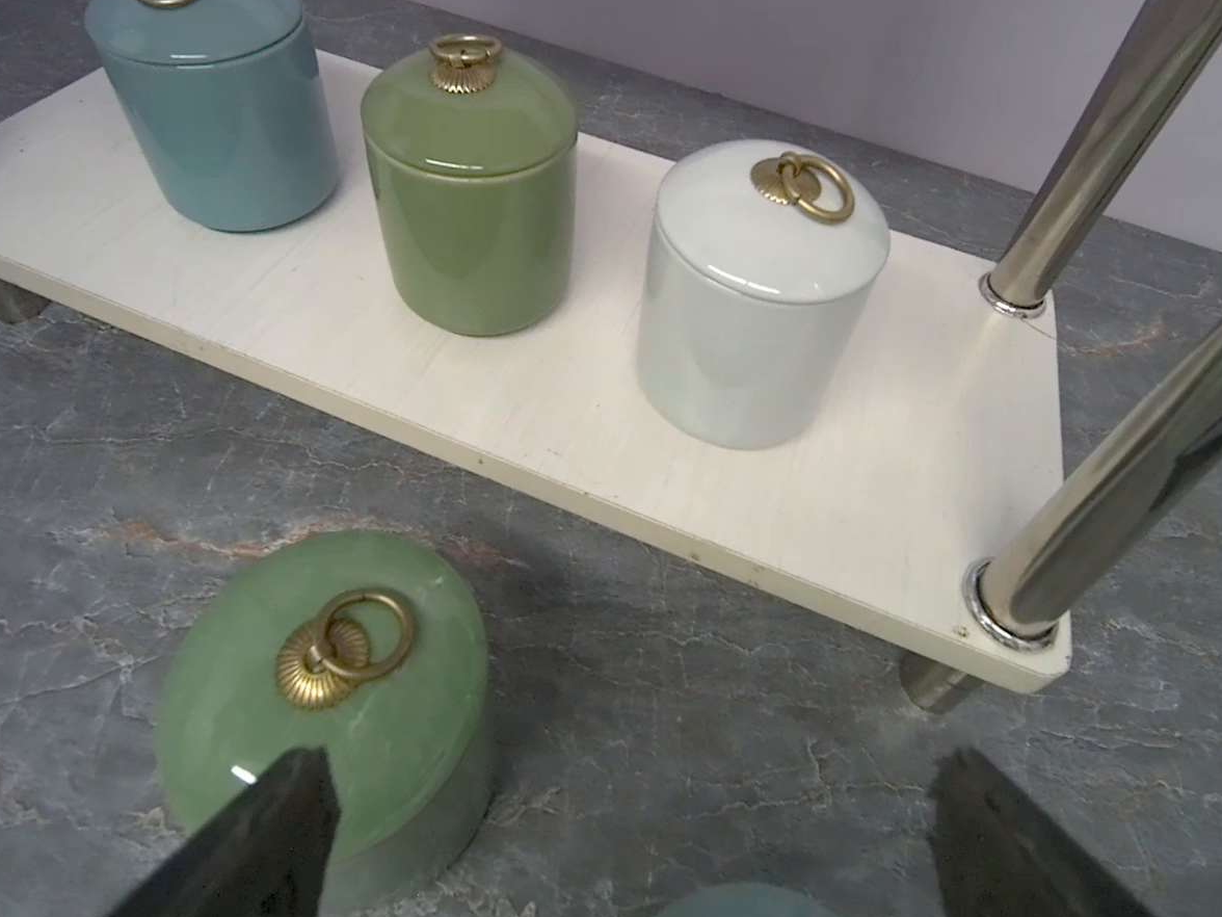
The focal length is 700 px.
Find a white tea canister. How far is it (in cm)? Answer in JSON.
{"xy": [767, 256], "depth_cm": 20.5}
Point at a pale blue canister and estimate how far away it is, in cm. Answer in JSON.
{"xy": [198, 31], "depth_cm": 24.9}
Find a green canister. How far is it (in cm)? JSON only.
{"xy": [469, 118], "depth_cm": 23.1}
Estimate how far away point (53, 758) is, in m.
0.24
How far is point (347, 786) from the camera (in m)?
0.16
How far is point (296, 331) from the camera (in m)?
0.28
